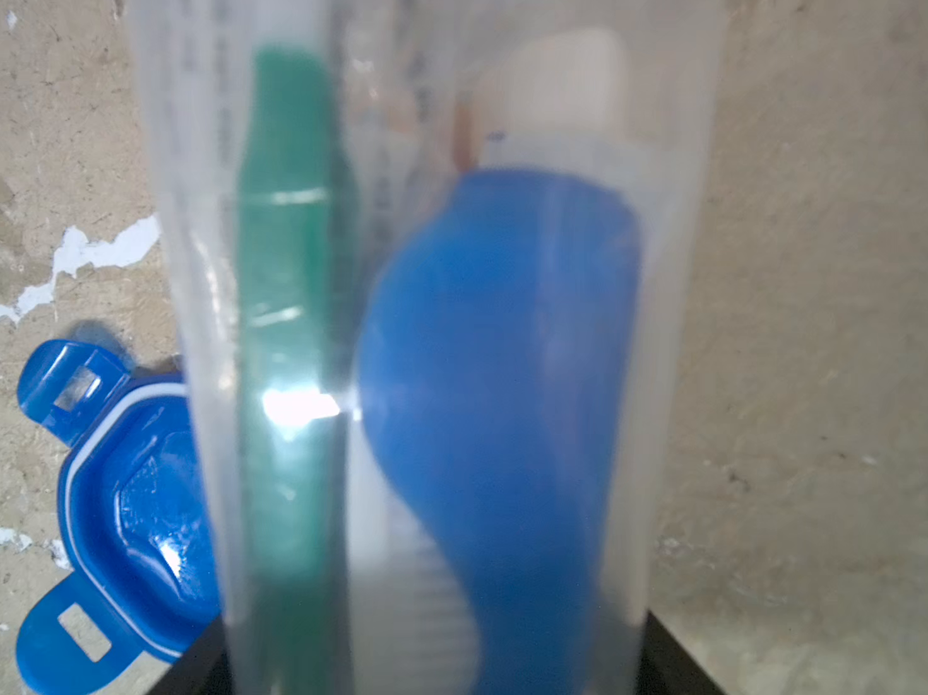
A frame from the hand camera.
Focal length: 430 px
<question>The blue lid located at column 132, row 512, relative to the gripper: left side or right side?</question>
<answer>left</answer>
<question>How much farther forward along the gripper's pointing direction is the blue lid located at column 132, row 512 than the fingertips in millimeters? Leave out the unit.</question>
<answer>37</answer>
